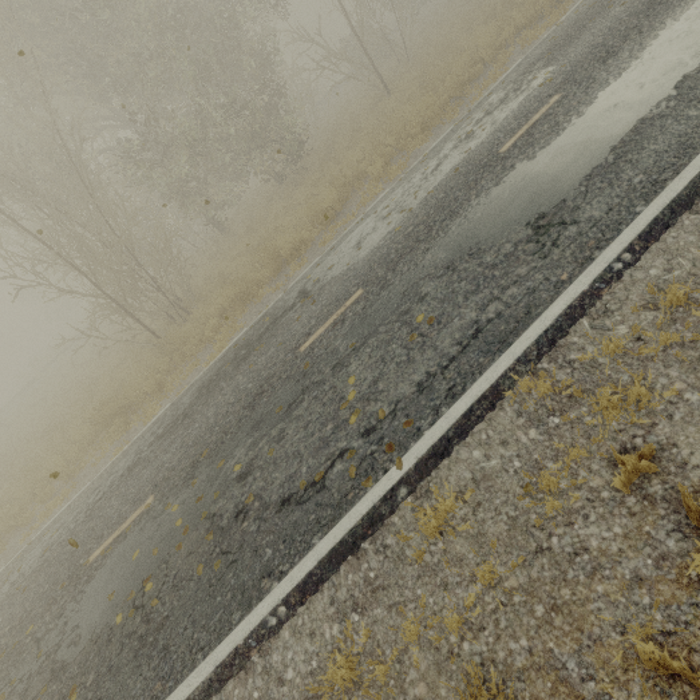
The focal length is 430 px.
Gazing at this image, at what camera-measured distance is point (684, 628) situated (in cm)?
226

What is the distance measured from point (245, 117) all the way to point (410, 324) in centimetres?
1735

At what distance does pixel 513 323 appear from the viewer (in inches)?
182

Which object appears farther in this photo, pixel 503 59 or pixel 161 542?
pixel 503 59

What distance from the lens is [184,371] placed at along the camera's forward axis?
12.4 metres

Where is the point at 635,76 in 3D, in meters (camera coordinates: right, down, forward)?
(4.28, -4.08, 6.30)

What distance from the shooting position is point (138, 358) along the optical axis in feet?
56.1

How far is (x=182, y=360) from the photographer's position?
42.3 ft

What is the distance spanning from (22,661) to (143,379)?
25.7ft

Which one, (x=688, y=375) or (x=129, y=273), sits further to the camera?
(x=129, y=273)

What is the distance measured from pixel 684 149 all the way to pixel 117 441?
43.8 ft

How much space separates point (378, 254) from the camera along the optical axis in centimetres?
810

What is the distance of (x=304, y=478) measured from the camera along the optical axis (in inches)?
202

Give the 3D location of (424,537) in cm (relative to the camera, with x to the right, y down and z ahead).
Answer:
(69, 170, 376)

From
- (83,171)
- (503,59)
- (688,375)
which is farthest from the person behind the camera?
(83,171)

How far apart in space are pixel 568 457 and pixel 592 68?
24.5 feet

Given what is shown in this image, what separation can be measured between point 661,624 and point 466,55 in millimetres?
15485

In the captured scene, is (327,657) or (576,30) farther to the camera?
(576,30)

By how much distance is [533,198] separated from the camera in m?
5.91

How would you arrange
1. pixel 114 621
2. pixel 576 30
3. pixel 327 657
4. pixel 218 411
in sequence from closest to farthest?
pixel 327 657 → pixel 114 621 → pixel 218 411 → pixel 576 30

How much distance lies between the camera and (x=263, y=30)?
20.7 meters

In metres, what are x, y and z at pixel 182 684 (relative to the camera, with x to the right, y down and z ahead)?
(-1.66, 3.36, 4.29)

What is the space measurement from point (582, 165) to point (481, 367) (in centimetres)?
341
